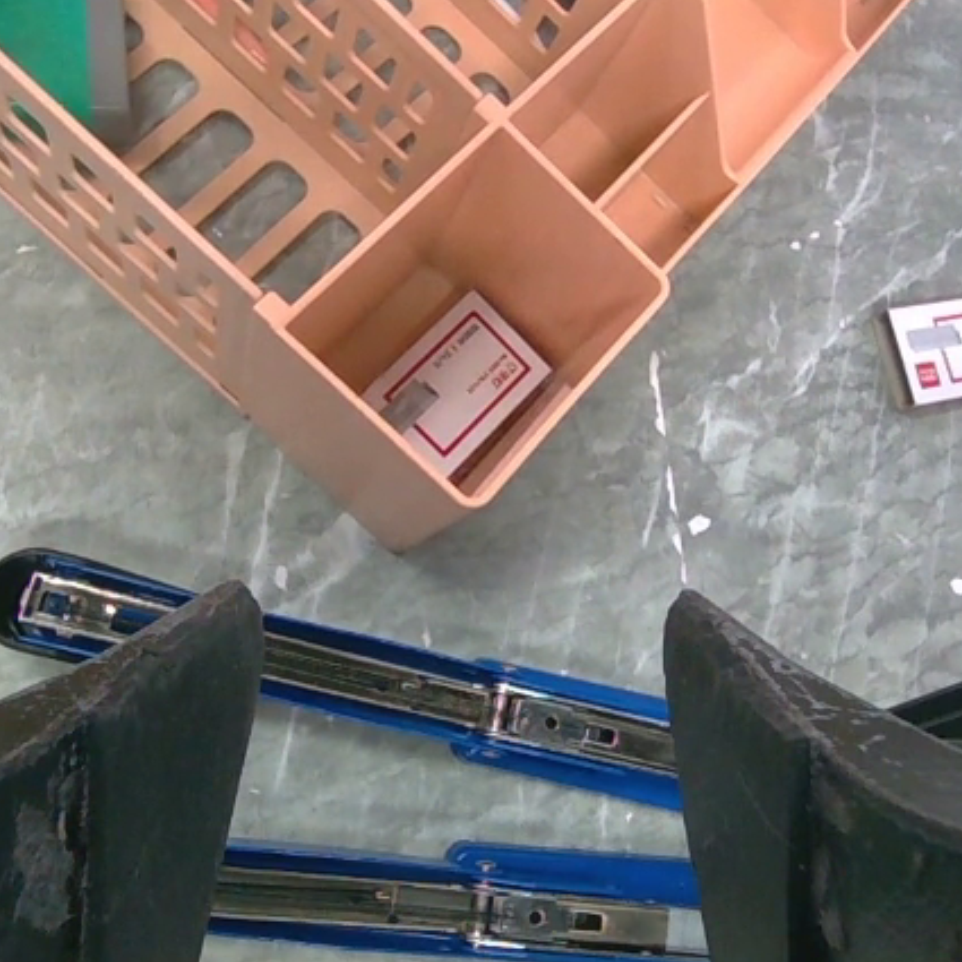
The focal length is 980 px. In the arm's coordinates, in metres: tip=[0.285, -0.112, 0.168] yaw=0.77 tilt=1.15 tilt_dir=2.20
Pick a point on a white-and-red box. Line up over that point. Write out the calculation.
White-and-red box: at (471, 358)
Where the gripper would land: (333, 657)
Gap right in the image ~ 0.040 m
Gap up in the image ~ 0.095 m
Image right, in the arm's axes = (cos(yaw), sin(yaw)) = (cos(0.77), sin(0.77)) = (0.718, 0.696)
Image up, in the arm's axes = (-sin(yaw), cos(yaw)) = (-0.696, 0.718)
Move = gap right * image right + gap up * image up = 0.040 * (0.718, 0.696) + 0.095 * (-0.696, 0.718) = (-0.037, 0.096) m
New position = tip + move = (0.285, -0.112) + (-0.037, 0.096) = (0.248, -0.016) m
Distance to move = sqrt((-0.037)**2 + 0.096**2) = 0.103 m
Lined up already (within 0.02 m)? 0.103 >= 0.02, so no
